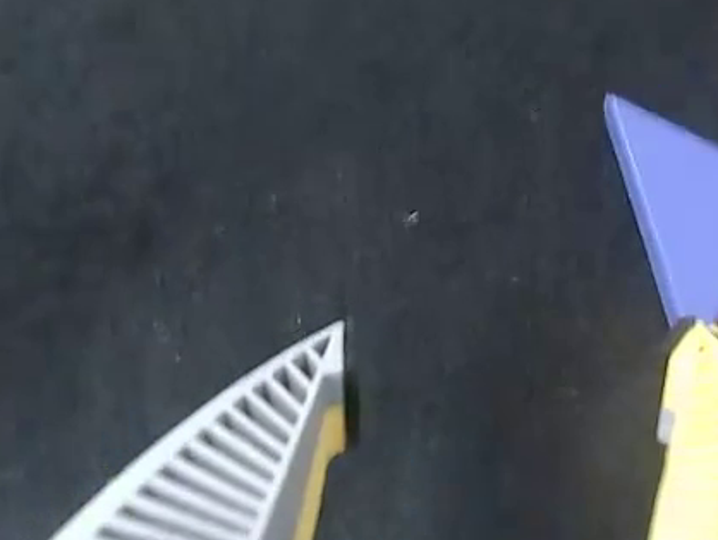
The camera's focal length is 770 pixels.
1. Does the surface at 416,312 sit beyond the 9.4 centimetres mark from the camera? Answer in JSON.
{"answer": true}
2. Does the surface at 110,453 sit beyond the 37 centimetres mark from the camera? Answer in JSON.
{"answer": false}
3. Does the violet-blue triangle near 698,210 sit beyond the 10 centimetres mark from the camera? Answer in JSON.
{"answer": true}
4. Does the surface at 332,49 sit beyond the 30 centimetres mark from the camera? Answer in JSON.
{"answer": false}
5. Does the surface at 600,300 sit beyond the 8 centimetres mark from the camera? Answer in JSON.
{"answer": true}
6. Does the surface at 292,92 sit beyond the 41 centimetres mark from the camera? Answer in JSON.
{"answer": false}
